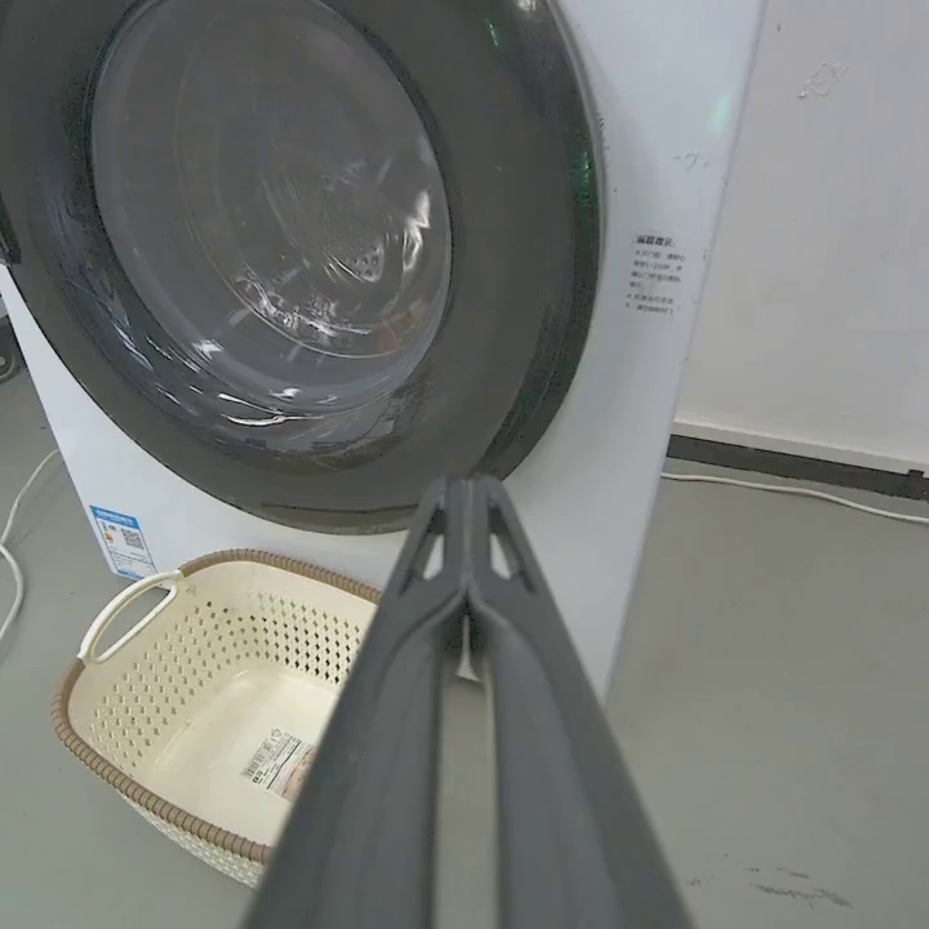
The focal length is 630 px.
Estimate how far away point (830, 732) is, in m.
0.654
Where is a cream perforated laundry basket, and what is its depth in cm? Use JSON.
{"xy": [192, 707], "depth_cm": 66.0}
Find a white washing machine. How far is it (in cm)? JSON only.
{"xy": [347, 208], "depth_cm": 46.7}
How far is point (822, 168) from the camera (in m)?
0.778
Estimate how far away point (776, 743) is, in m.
0.645
